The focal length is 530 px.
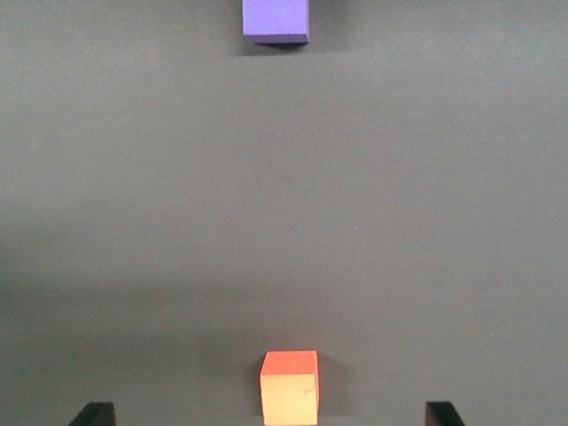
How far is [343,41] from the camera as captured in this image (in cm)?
56.8

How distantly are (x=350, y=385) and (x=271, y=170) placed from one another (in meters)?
0.275

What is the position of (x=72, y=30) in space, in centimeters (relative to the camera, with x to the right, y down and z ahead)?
(-23.4, -20.2, 59.4)

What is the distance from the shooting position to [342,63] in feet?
1.875

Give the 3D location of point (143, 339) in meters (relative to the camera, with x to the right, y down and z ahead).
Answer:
(-0.172, 0.156, 0.645)

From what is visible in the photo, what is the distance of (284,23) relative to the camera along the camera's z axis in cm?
51.4

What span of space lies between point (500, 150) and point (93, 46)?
462 mm

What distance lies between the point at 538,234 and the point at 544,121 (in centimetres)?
12.4

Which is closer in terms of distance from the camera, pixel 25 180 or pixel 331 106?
pixel 331 106

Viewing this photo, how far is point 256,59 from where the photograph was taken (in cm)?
58.0

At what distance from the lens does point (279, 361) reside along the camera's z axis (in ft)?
1.983

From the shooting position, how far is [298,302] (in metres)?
0.618

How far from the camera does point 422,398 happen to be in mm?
622

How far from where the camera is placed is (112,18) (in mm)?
588

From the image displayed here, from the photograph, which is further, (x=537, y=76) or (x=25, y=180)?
(x=25, y=180)

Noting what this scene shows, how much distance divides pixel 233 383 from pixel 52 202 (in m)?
0.308

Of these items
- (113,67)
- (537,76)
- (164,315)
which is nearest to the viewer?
(537,76)

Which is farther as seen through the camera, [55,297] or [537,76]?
[55,297]

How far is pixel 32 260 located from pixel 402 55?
49.4 centimetres

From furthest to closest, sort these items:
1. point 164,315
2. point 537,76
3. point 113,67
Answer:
point 164,315, point 113,67, point 537,76

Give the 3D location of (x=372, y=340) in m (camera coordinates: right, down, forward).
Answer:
(0.105, 0.152, 0.617)

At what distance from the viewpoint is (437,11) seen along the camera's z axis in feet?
1.817

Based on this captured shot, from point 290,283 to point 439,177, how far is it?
207 mm
